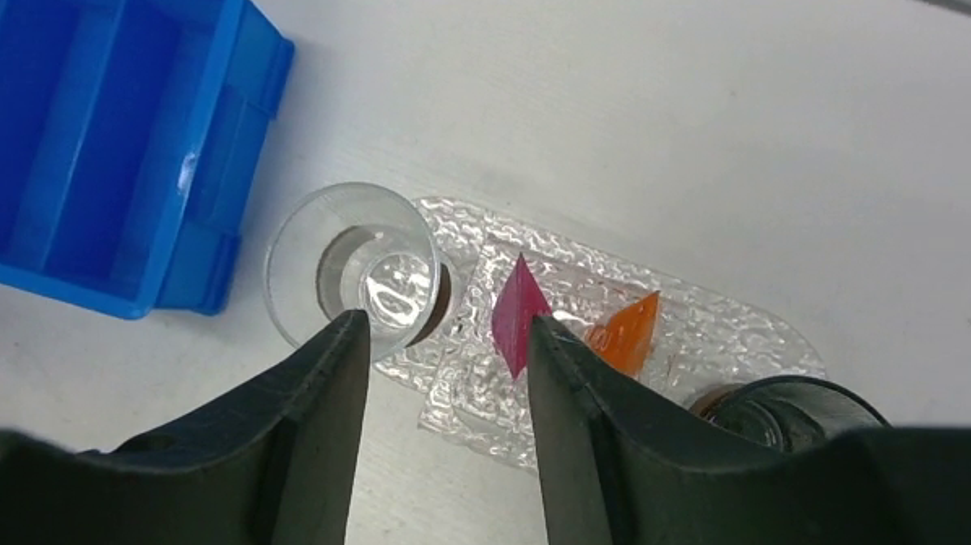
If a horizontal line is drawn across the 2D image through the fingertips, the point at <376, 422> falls below it.
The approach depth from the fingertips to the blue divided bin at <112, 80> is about 24.7 cm.
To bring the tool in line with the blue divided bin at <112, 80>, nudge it left.
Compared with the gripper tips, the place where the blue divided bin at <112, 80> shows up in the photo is higher.
